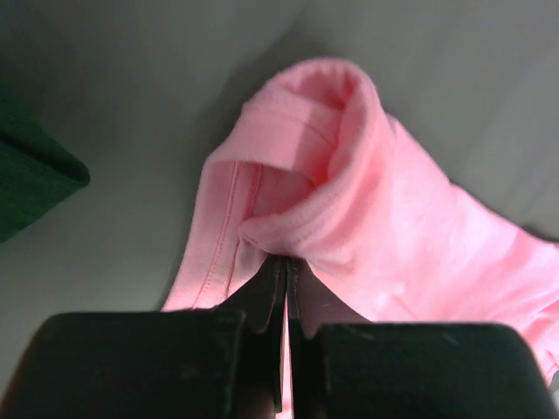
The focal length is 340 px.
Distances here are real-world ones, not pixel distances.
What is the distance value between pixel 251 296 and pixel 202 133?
0.053m

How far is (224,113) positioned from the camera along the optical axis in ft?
0.350

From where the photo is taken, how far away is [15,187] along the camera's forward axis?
0.078 m

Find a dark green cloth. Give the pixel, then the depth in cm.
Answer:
(35, 175), 7.8 cm

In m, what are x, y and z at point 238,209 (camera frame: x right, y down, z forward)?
(-0.016, 0.000, 0.122)

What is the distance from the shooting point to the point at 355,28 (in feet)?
0.355

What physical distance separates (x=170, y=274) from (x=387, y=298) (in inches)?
4.57

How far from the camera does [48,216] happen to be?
10.3cm

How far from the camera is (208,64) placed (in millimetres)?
97

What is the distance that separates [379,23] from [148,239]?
0.107m

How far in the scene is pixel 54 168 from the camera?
0.258 ft

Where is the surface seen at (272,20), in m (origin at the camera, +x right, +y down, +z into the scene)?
(-0.003, -0.055, 0.097)

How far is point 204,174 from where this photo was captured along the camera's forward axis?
0.111m

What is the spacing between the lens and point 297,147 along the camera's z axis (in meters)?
0.109

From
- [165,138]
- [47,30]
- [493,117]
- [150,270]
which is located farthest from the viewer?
[493,117]

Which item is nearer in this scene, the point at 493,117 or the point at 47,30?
the point at 47,30

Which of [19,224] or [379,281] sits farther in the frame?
[379,281]

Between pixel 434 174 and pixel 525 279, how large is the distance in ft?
0.500
